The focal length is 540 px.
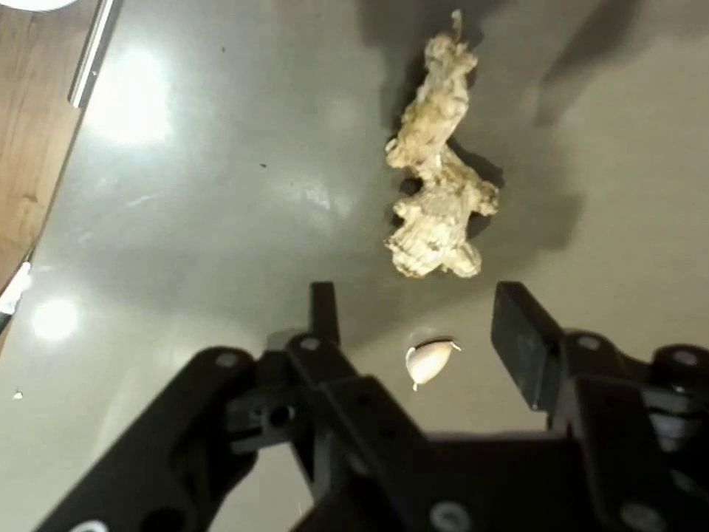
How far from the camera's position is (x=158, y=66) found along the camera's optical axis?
0.621 ft

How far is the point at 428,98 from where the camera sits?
0.190 m

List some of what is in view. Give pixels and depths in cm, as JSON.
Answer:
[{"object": "clove", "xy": [427, 361], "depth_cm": 29.7}, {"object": "knobbly tan ginger root", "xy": [436, 170], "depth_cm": 21.0}]

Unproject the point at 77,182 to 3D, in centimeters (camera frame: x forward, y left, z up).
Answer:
(21.5, 11.3, 3.4)

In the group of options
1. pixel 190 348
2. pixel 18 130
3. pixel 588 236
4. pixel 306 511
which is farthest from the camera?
pixel 18 130

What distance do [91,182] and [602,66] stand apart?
20.3cm

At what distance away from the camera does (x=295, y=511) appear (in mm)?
401

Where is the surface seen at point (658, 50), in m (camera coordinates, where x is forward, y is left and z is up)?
(0.206, -0.111, 0.079)

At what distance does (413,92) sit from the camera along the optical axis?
0.206m

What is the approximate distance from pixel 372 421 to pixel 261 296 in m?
0.179

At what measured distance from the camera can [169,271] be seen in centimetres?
24.8

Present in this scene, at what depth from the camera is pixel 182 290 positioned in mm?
256

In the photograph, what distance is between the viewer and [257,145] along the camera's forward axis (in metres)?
0.212

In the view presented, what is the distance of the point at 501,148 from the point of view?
22.4cm

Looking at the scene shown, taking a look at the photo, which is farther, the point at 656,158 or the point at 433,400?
the point at 433,400

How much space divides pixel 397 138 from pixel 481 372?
0.540 feet

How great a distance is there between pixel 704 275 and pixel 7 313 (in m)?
0.442

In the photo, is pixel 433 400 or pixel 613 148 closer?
pixel 613 148
